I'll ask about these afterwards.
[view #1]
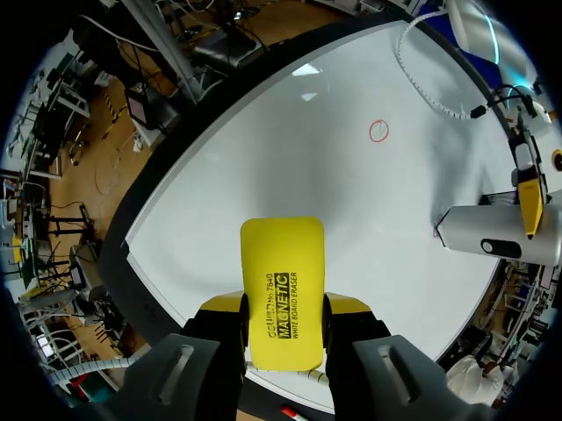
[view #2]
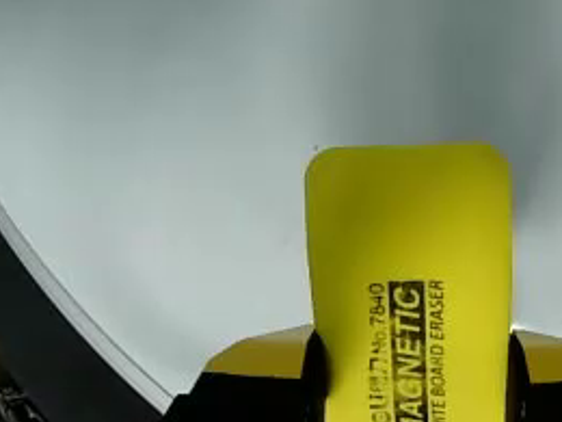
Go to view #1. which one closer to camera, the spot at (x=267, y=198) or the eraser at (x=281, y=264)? the eraser at (x=281, y=264)
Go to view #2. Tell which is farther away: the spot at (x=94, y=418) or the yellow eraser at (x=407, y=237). the spot at (x=94, y=418)
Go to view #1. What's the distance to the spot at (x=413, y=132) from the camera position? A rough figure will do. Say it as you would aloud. twenty centimetres
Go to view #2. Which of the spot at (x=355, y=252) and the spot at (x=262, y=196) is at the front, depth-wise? the spot at (x=355, y=252)
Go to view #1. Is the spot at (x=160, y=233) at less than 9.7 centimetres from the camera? no
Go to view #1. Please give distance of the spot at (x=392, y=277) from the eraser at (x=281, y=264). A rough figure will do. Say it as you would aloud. eighteen centimetres
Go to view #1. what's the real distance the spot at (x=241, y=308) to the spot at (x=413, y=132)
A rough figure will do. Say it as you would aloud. twenty-nine centimetres
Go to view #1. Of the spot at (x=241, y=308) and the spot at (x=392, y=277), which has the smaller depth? the spot at (x=241, y=308)
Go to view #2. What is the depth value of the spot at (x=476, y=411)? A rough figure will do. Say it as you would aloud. nine centimetres
